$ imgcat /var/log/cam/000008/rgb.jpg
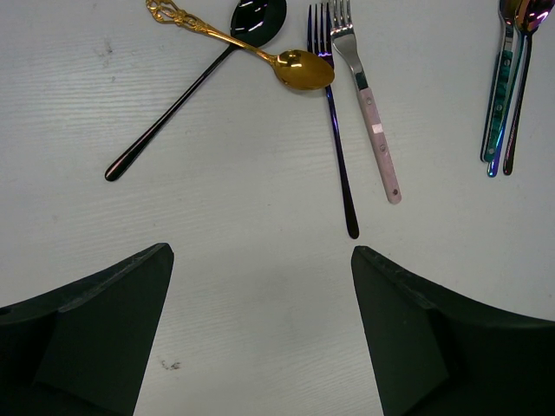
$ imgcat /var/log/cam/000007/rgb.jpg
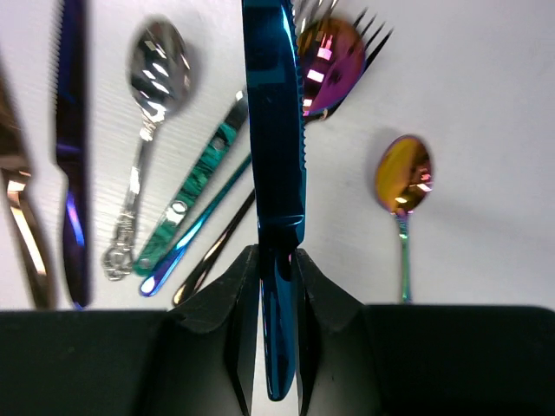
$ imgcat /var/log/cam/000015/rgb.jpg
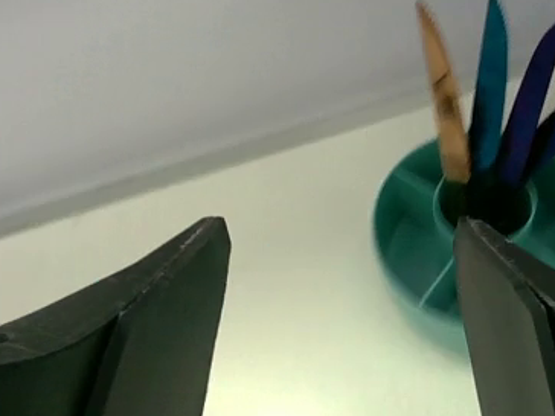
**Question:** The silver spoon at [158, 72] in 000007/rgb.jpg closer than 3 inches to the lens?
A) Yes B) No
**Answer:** B) No

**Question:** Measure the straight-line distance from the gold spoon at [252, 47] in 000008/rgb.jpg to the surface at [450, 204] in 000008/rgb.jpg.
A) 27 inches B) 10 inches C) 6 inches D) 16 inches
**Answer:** B) 10 inches

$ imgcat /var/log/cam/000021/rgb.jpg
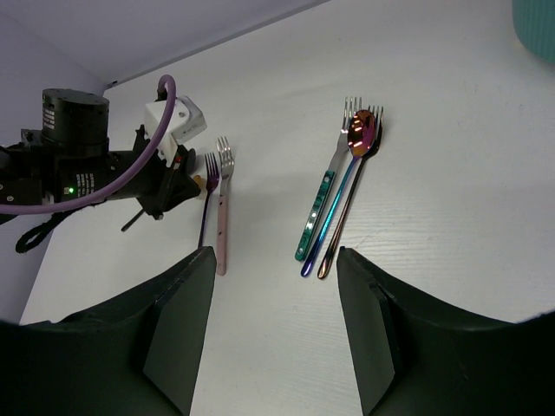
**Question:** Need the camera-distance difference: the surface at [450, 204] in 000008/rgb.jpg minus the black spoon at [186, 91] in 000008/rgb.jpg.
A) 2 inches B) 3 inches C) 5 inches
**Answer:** B) 3 inches

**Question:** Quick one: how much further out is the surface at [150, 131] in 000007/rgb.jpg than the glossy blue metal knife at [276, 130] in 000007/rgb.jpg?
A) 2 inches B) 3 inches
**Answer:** B) 3 inches

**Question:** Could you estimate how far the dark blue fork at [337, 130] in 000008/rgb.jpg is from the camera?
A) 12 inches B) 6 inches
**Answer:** A) 12 inches

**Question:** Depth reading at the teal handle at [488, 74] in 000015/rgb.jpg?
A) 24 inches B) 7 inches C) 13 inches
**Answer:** C) 13 inches

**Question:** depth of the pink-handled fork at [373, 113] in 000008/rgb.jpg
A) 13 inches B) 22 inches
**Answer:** A) 13 inches

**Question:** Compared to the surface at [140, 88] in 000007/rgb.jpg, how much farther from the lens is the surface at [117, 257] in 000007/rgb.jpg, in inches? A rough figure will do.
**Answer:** 2 inches

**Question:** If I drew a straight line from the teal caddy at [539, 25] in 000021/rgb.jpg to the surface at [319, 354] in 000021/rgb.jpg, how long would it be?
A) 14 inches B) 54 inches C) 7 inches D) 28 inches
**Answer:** A) 14 inches

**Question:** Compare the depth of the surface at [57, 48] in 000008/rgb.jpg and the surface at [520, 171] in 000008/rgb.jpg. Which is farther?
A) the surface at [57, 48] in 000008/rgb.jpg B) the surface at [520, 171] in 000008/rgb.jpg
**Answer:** B) the surface at [520, 171] in 000008/rgb.jpg

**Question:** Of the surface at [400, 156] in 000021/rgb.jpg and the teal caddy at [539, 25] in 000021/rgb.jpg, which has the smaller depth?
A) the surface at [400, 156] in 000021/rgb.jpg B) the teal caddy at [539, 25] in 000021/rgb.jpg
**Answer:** B) the teal caddy at [539, 25] in 000021/rgb.jpg

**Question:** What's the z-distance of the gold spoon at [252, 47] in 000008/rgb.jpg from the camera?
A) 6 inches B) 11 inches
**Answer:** B) 11 inches

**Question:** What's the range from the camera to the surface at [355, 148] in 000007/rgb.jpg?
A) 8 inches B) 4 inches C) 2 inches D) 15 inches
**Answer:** A) 8 inches

